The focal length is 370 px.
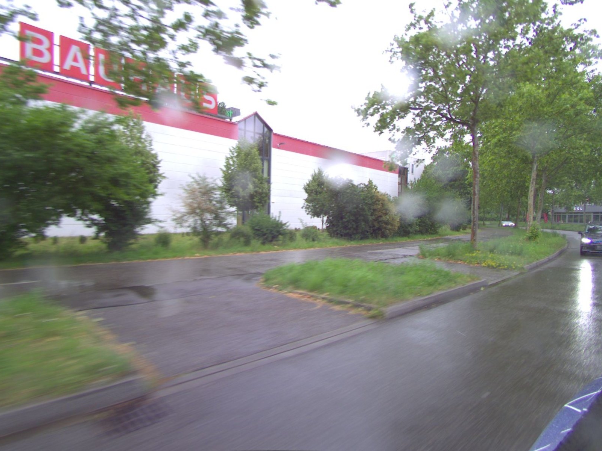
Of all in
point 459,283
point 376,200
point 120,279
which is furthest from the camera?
point 376,200

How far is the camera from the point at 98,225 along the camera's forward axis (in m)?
11.4

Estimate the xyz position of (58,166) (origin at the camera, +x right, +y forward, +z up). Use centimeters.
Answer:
(-580, 857, 136)

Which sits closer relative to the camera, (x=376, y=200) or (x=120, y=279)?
(x=120, y=279)

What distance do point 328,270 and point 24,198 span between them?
8137 millimetres

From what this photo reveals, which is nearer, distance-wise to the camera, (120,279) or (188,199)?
(120,279)

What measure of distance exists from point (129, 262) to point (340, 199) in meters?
13.2

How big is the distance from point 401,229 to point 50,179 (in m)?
20.8

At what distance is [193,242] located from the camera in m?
14.0

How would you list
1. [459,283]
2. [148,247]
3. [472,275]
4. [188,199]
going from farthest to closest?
[188,199]
[148,247]
[472,275]
[459,283]

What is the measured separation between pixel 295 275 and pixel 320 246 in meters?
9.44

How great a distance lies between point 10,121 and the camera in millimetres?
8387

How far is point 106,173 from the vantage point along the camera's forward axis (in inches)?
368

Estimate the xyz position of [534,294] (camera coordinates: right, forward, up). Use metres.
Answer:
(5.00, 8.37, -1.42)

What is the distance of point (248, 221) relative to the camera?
16587 mm

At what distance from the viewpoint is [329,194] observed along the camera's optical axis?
843 inches

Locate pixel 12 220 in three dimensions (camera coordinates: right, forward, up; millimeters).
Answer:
(-7206, 8912, 108)

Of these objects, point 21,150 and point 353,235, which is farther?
point 353,235

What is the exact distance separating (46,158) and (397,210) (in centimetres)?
1832

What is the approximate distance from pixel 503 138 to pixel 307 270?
19.6 m

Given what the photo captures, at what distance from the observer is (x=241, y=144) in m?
25.8

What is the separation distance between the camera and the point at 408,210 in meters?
26.3

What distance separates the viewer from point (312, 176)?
32387 mm
